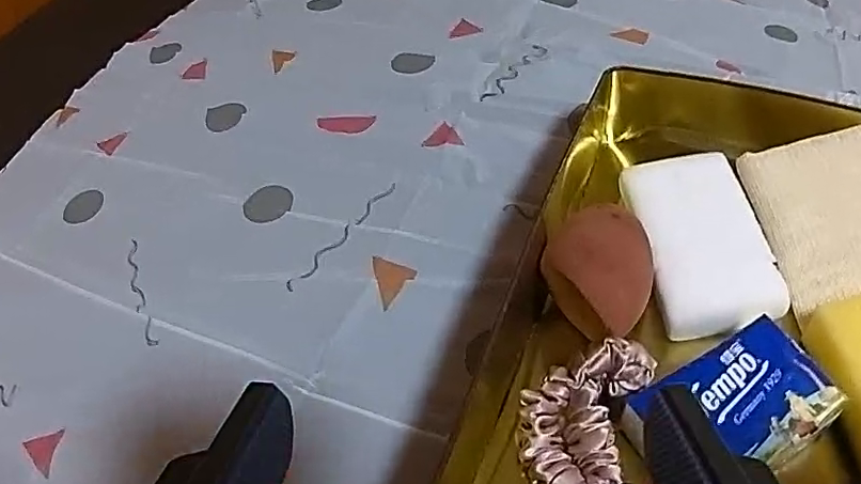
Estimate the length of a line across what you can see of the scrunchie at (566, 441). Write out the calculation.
Real span ≈ 3.7 cm
Edges: (520, 401), (614, 430)
Apparent span = √((614 - 520)² + (430 - 401)²) = 98 px
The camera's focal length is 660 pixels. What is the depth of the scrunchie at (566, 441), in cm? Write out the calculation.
Distance = focal length · real span / apparent span = 660 · 3.7 / 98 = 24.9 cm
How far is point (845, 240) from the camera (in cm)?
27.6
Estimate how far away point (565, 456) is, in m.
0.232
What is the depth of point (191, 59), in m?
0.494
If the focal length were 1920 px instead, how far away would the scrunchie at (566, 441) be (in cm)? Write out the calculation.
Distance = focal length · real span / apparent span = 1920 · 3.7 / 98 = 72.5 cm
